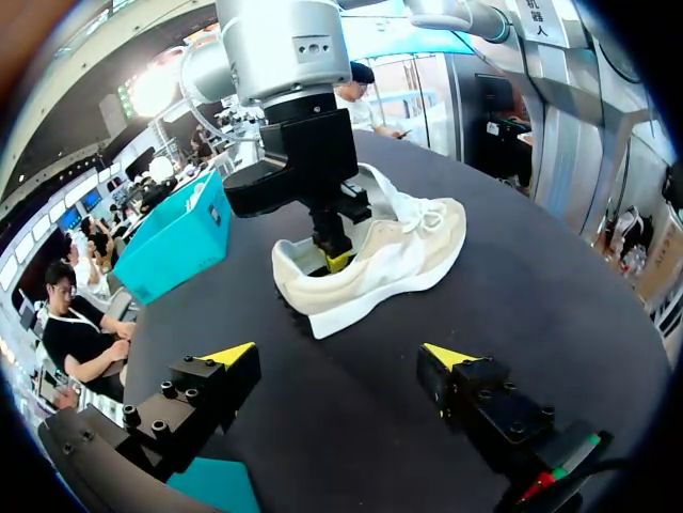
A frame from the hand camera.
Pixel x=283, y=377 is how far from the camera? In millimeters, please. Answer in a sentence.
From where the picture was taken, pixel x=283, y=377 is about 245 mm away.
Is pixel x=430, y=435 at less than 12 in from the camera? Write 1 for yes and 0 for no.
1
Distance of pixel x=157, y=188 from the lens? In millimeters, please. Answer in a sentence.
Pixel x=157, y=188 lies at roughly 1583 mm from the camera.
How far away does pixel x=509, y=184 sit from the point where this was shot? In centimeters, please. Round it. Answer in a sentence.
The depth of pixel x=509, y=184 is 158 cm.
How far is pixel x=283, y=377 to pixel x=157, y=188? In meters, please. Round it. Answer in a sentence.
The 3D distance between pixel x=283, y=377 and pixel x=157, y=188 comes to 2.33 m.
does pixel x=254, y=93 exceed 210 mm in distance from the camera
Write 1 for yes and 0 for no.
0
